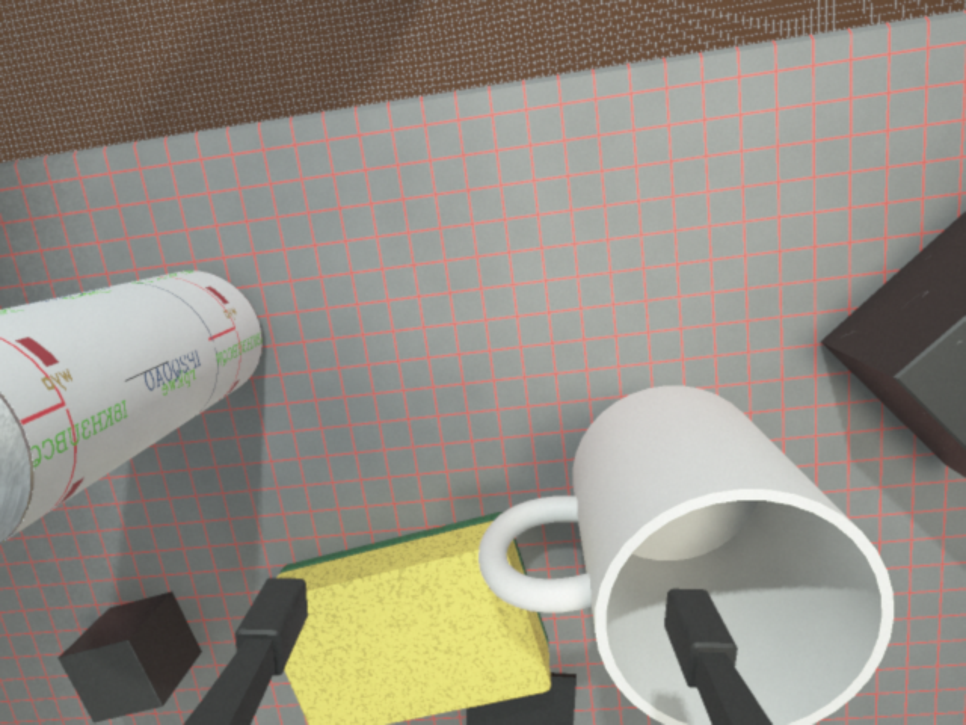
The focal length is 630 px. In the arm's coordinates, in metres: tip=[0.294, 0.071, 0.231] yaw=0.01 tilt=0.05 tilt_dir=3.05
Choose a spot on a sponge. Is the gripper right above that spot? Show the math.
Sponge: pixel (411, 630)
Where the gripper would land: (508, 382)
Offset right in the image ~ -0.036 m
Offset up in the image ~ -0.098 m
Image right, in the arm's axes = (cos(yaw), sin(yaw)) = (cos(0.01), sin(0.01)) = (1.000, 0.010)
Image up, in the arm's axes = (-sin(yaw), cos(yaw)) = (-0.010, 1.000)
Move = offset right * image right + offset up * image up = -0.036 * (1.000, 0.010) + (-0.098) * (-0.010, 1.000) = (-0.035, -0.098) m
Goal = tip + move = (0.294, 0.071) + (-0.035, -0.098) = (0.259, -0.027) m
Length of the move = sqrt((-0.035)**2 + (-0.098)**2) = 0.104 m
Lined up (within 0.02 m)? 0.104 >= 0.02, so no
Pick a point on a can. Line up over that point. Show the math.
Can: pixel (110, 379)
Where the gripper would land: (508, 382)
Offset right in the image ~ -0.104 m
Offset up in the image ~ 0.026 m
Image right, in the arm's axes = (cos(yaw), sin(yaw)) = (cos(0.01), sin(0.01)) = (1.000, 0.010)
Image up, in the arm's axes = (-sin(yaw), cos(yaw)) = (-0.010, 1.000)
Move = offset right * image right + offset up * image up = -0.104 * (1.000, 0.010) + 0.026 * (-0.010, 1.000) = (-0.104, 0.025) m
Goal = tip + move = (0.294, 0.071) + (-0.104, 0.025) = (0.190, 0.096) m
Length of the move = sqrt((-0.104)**2 + 0.025**2) = 0.107 m
Lined up before the move (within 0.02 m)? 0.107 >= 0.02, so no
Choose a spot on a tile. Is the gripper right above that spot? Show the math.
Tile: pixel (532, 707)
Where the gripper would land: (508, 382)
Offset right in the image ~ 0.015 m
Offset up in the image ~ -0.158 m
Image right, in the arm's axes = (cos(yaw), sin(yaw)) = (cos(0.01), sin(0.01)) = (1.000, 0.010)
Image up, in the arm's axes = (-sin(yaw), cos(yaw)) = (-0.010, 1.000)
Move = offset right * image right + offset up * image up = 0.015 * (1.000, 0.010) + (-0.158) * (-0.010, 1.000) = (0.017, -0.158) m
Goal = tip + move = (0.294, 0.071) + (0.017, -0.158) = (0.311, -0.087) m
Length of the move = sqrt(0.017**2 + (-0.158)**2) = 0.159 m
Lined up (within 0.02 m)? 0.159 >= 0.02, so no
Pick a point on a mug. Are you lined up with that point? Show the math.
Mug: pixel (738, 552)
Where the gripper would land: (508, 382)
Offset right in the image ~ 0.096 m
Offset up in the image ~ -0.064 m
Image right, in the arm's axes = (cos(yaw), sin(yaw)) = (cos(0.01), sin(0.01)) = (1.000, 0.010)
Image up, in the arm's axes = (-sin(yaw), cos(yaw)) = (-0.010, 1.000)
Move = offset right * image right + offset up * image up = 0.096 * (1.000, 0.010) + (-0.064) * (-0.010, 1.000) = (0.097, -0.063) m
Goal = tip + move = (0.294, 0.071) + (0.097, -0.063) = (0.391, 0.008) m
Length of the move = sqrt(0.097**2 + (-0.063)**2) = 0.116 m
Lined up (within 0.02 m)? 0.116 >= 0.02, so no
